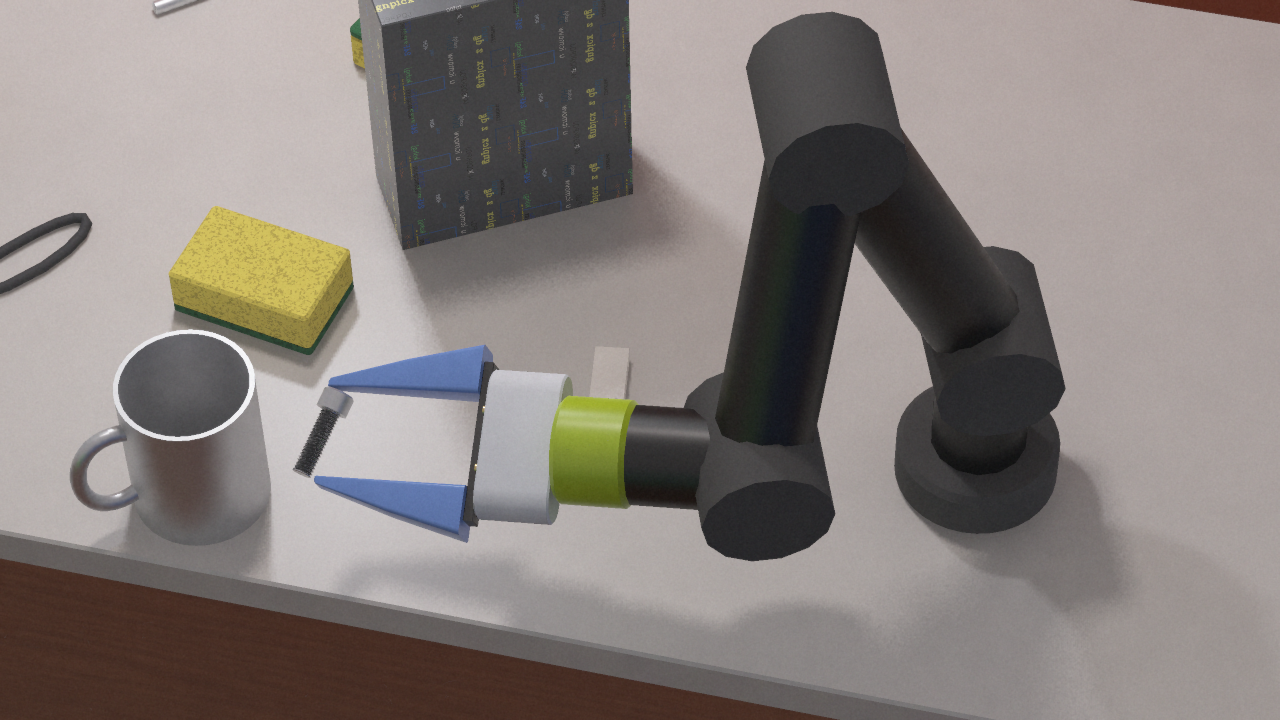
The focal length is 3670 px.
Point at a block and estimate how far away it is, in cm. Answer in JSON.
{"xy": [610, 372], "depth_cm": 225.2}
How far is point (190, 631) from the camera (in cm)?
311.0
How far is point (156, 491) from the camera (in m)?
2.154
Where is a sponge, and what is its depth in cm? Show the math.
Location: (261, 280)
Opposite edges: (181, 253), (341, 306)
Span in the image = √((341 - 181)² + (306 - 253)²) = 169 px
Actual span ≈ 10.4 cm
Distance = focal length × actual span / span in the image = 3670 × 10.4 / 169 = 225.8 cm
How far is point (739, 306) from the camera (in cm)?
199.4
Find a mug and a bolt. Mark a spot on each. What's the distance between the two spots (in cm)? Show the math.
Mug: pixel (185, 471), depth ≈ 213.1 cm
Bolt: pixel (321, 431), depth ≈ 209.8 cm
Difference across the image ≈ 8.5 cm
Depth difference = 213.1 - 209.8 = 3.3 cm
Distance = √(difference across the image² + depth difference²) = √(8.5² + 3.3²) = 9.1 cm
